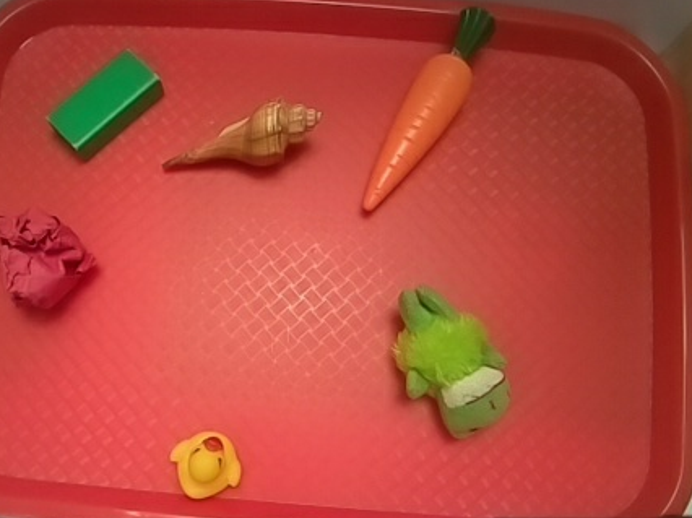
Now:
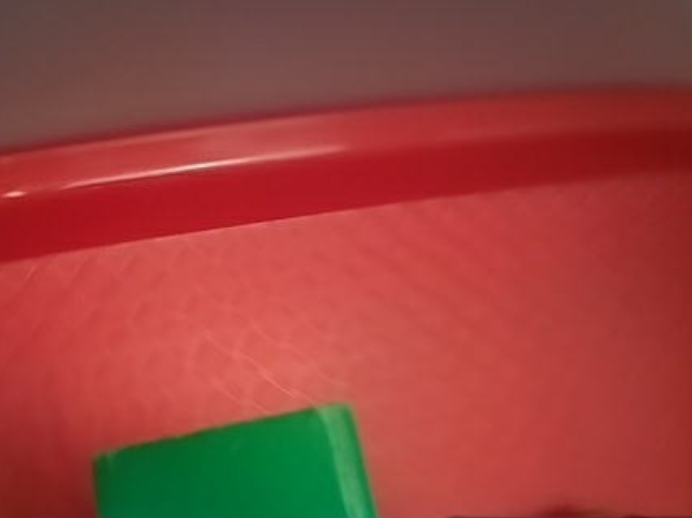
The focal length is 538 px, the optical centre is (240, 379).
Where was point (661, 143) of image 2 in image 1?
[373, 27]
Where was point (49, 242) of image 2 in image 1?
[104, 17]
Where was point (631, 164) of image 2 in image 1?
[356, 36]
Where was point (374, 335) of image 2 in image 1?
[210, 75]
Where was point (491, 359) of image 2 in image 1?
[255, 96]
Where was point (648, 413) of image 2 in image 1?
[327, 140]
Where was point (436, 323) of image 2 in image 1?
[236, 77]
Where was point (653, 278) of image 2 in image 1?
[351, 86]
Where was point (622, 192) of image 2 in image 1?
[349, 48]
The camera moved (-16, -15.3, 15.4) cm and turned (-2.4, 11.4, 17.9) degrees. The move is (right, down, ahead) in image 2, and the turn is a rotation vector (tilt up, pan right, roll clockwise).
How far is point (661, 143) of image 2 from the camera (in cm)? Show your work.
In image 1: (373, 27)
Lens distortion: too large to triangulate
Depth by eye: about 13.1 cm
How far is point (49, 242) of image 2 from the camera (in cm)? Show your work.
In image 1: (104, 17)
Lens distortion: too large to triangulate
Depth by eye: about 11.3 cm
